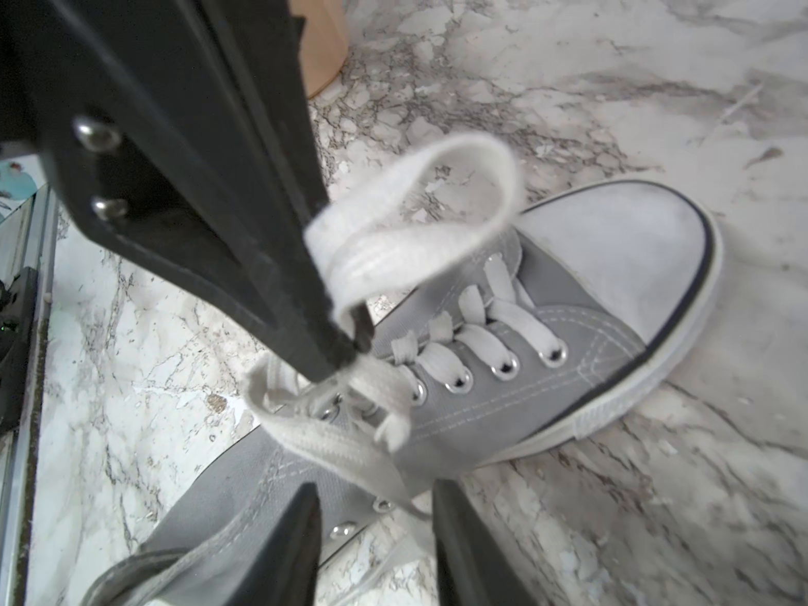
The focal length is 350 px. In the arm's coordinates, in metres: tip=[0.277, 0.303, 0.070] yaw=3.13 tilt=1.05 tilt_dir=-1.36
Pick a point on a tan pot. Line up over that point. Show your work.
Tan pot: at (323, 48)
Where the gripper would land: (425, 516)
Offset right in the image ≈ -0.059 m
Offset up in the image ≈ 0.342 m
Image right, in the arm's axes = (cos(yaw), sin(yaw)) = (cos(3.13), sin(3.13)) = (-1.000, 0.012)
Image up, in the arm's axes = (-sin(yaw), cos(yaw)) = (-0.012, -1.000)
Move = offset right × image right + offset up × image up = -0.059 × (-1.000, 0.012) + 0.342 × (-0.012, -1.000) = (0.055, -0.343) m
Goal = tip + move = (0.277, 0.303) + (0.055, -0.343) = (0.332, -0.040) m
Length of the move = √(0.055² + (-0.343)²) = 0.347 m
Lined up to begin with (within 0.02 m)? 0.347 ≥ 0.02, so no
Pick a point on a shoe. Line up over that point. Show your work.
Shoe: at (554, 313)
Where the gripper would land: (425, 516)
Offset right in the image ≈ 0.060 m
Offset up in the image ≈ 0.056 m
Image right, in the arm's axes = (cos(yaw), sin(yaw)) = (cos(3.13), sin(3.13)) = (-1.000, 0.012)
Image up, in the arm's axes = (-sin(yaw), cos(yaw)) = (-0.012, -1.000)
Move = offset right × image right + offset up × image up = 0.060 × (-1.000, 0.012) + 0.056 × (-0.012, -1.000) = (-0.061, -0.055) m
Goal = tip + move = (0.277, 0.303) + (-0.061, -0.055) = (0.216, 0.248) m
Length of the move = √((-0.061)² + (-0.055)²) = 0.082 m
Lined up to begin with (within 0.02 m)? 0.082 ≥ 0.02, so no
